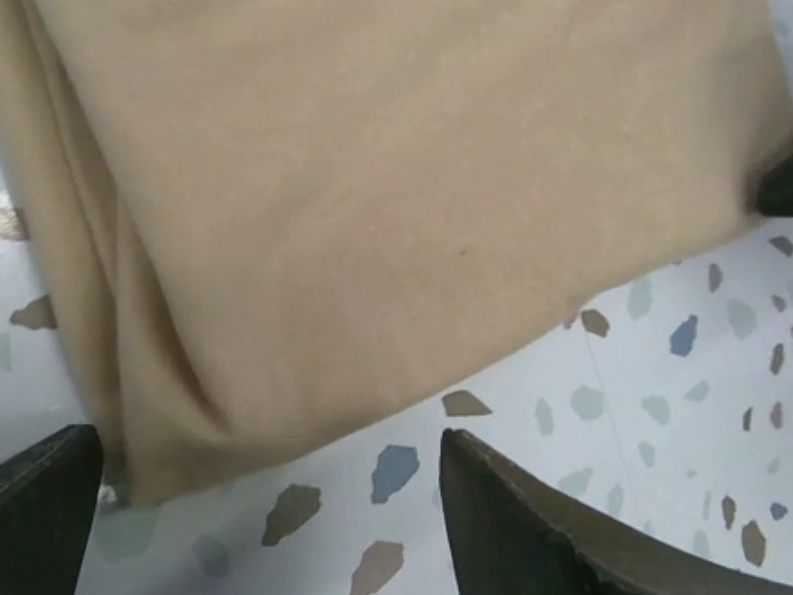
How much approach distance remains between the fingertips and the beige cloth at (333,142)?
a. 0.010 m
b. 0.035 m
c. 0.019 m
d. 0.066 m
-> d. 0.066 m
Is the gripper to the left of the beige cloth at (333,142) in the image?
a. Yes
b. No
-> a. Yes
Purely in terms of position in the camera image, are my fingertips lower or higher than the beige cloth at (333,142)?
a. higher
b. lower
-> b. lower
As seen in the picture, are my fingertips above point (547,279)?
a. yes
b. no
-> b. no
